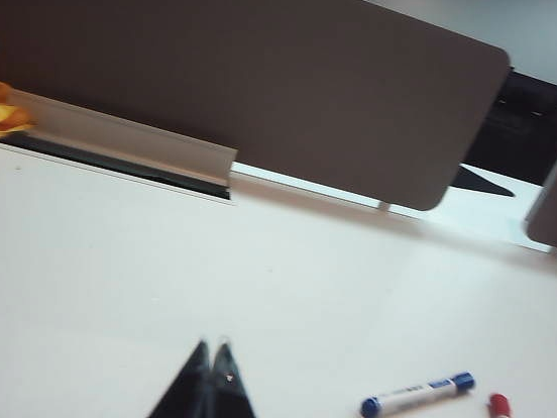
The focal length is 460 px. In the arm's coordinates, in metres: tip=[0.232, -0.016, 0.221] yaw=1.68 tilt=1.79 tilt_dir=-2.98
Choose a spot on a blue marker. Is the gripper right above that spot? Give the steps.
Blue marker: at (416, 394)
Where the gripper would land: below the image
Gap right in the image ≈ 0.203 m
Gap up in the image ≈ 0.259 m
Image right, in the arm's axes = (cos(yaw), sin(yaw)) = (cos(1.68), sin(1.68)) = (-0.109, 0.994)
Image up, in the arm's axes = (-sin(yaw), cos(yaw)) = (-0.994, -0.109)
Move = gap right × image right + gap up × image up = 0.203 × (-0.109, 0.994) + 0.259 × (-0.994, -0.109) = (-0.280, 0.174) m
Target = tip + move = (0.232, -0.016) + (-0.280, 0.174) = (-0.048, 0.158) m
Distance to move = √((-0.280)² + 0.174²) = 0.330 m
Lined up (within 0.02 m)? 0.330 ≥ 0.02, so no
